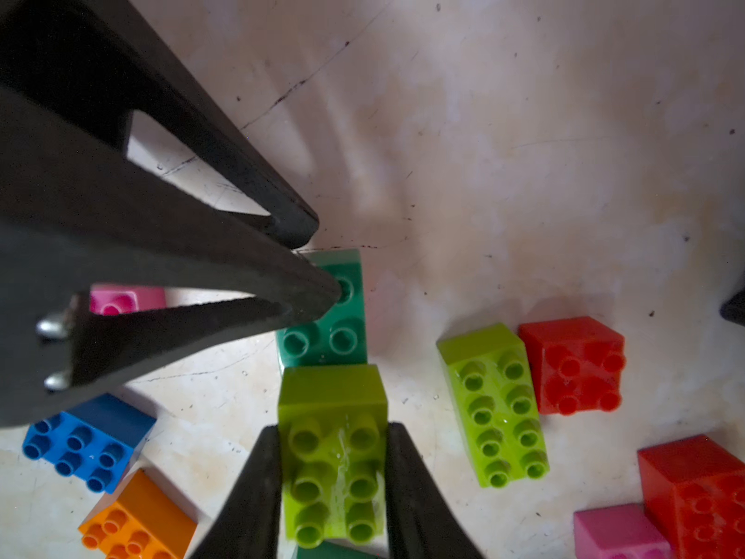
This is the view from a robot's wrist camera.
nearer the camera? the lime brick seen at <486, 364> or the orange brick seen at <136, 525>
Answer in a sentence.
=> The lime brick is the nearer one.
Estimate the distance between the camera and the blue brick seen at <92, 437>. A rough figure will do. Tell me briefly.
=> Around 15 centimetres.
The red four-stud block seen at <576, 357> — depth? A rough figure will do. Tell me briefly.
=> 12 centimetres, roughly.
